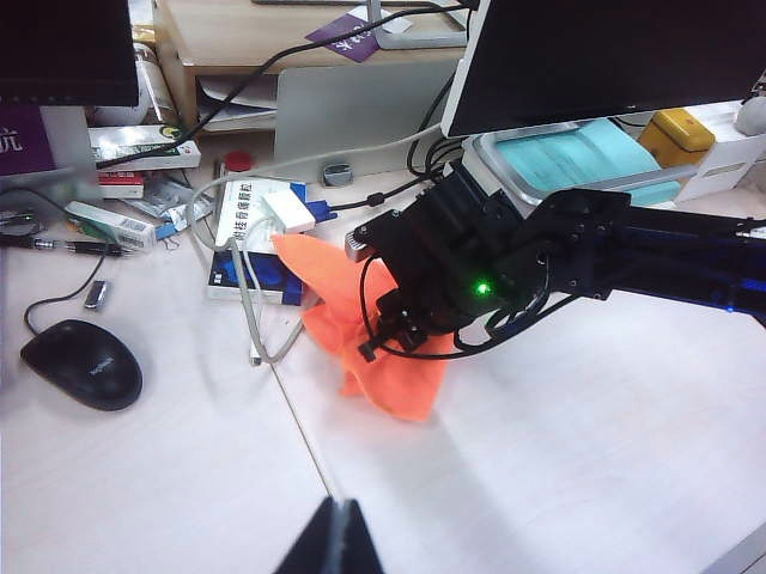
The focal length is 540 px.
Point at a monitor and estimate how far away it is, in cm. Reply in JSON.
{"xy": [546, 62], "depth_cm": 53.7}
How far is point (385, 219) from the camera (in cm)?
48.6
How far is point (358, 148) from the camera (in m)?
0.73
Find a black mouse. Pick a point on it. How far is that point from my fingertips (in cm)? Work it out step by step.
Where the fingertips would meet: at (340, 505), depth ~ 9.5 cm
Black mouse: at (78, 355), depth ~ 46.6 cm
Ahead = object depth - fingertip depth = 46.6 - 9.5 = 37.1 cm
Right of the fingertips ~ -26.0 cm
Down from the fingertips ~ 2.0 cm
Straight-line distance = sqrt(ahead**2 + right**2 + down**2) = sqrt(37.1**2 + (-26.0)**2 + 2.0**2) = 45.3 cm
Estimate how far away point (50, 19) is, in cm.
31.2
